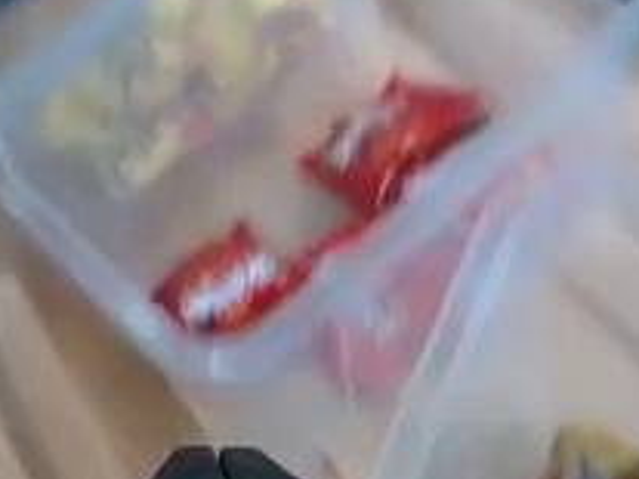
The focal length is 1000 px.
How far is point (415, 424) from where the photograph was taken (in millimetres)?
464

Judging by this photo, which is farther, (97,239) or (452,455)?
(97,239)

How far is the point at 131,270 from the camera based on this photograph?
1.783 ft

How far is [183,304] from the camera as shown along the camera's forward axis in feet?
1.70

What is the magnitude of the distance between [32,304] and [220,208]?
11.7cm

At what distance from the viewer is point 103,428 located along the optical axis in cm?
48.5

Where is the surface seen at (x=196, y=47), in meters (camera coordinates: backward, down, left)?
(-0.633, -0.119, 0.080)

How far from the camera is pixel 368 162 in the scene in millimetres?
555

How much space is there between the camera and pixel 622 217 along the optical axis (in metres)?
0.51

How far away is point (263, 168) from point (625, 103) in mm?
187

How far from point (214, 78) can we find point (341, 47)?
0.08 metres

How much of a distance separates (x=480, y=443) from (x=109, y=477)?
0.17m

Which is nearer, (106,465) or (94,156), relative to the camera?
(106,465)

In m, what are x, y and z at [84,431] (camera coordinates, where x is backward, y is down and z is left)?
(-0.486, 0.096, 0.118)

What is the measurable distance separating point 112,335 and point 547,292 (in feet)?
0.71

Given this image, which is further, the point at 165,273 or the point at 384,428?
the point at 165,273

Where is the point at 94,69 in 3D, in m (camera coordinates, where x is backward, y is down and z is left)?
(-0.605, -0.104, 0.139)

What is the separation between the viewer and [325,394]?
48.0 centimetres

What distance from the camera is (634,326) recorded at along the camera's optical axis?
0.48 metres

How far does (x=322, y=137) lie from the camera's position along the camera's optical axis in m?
0.57

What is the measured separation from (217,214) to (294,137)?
6.4cm
